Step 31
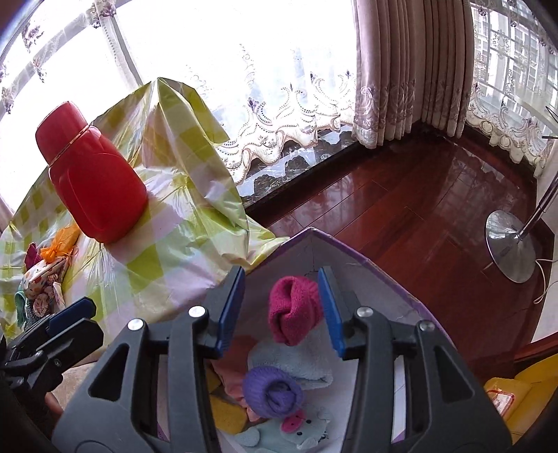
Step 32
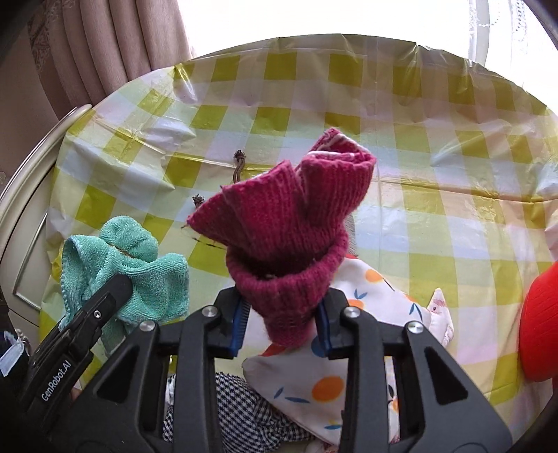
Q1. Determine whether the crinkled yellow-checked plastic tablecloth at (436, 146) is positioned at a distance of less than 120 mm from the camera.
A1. no

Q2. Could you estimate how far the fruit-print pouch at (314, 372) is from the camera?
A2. 87 mm

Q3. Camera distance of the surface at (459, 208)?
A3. 198 mm

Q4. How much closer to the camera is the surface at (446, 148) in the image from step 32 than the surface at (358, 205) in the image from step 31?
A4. 732 mm

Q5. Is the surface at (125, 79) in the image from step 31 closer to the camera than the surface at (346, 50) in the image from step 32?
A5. no

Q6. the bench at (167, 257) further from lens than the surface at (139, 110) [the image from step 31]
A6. no

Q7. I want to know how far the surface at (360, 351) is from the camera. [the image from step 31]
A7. 62 mm

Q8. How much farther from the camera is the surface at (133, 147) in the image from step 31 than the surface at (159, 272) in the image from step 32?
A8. 294 mm

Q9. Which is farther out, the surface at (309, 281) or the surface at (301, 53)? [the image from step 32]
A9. the surface at (301, 53)

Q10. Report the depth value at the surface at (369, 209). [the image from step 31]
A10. 947 mm

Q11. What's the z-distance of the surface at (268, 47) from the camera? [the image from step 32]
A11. 296 mm

